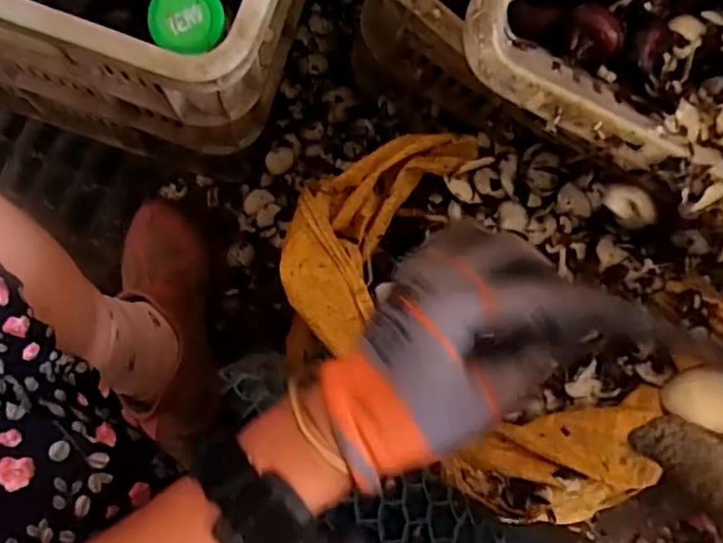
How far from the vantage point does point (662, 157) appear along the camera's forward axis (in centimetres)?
36.8

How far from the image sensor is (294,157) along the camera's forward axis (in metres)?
0.641

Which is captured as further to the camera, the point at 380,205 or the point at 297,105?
the point at 297,105

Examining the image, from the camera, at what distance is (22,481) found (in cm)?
25.1

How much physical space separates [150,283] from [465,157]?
302 mm

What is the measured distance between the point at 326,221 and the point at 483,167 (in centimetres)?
12.7

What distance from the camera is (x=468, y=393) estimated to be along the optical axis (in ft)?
0.859

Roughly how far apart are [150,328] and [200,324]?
9.2cm

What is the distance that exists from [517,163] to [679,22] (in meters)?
0.139

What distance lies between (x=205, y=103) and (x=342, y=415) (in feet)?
0.965

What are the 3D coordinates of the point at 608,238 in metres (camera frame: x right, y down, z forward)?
(0.182, -0.024, 0.489)

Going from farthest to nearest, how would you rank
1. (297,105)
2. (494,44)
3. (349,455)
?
1. (297,105)
2. (494,44)
3. (349,455)

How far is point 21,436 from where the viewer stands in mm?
250

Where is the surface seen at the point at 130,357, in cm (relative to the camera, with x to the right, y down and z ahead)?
(-17.2, 6.4, 46.6)

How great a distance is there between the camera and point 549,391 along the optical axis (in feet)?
1.691

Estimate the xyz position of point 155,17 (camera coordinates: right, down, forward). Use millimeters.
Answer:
(-131, -161, 399)

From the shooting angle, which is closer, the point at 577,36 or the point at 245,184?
the point at 577,36

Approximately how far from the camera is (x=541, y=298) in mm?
267

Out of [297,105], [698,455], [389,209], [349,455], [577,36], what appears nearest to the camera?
[698,455]

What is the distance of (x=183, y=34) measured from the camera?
40.0 centimetres

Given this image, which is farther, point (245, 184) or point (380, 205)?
point (245, 184)

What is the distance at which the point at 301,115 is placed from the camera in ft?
2.121

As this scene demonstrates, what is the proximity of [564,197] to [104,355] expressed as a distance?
35.3 cm
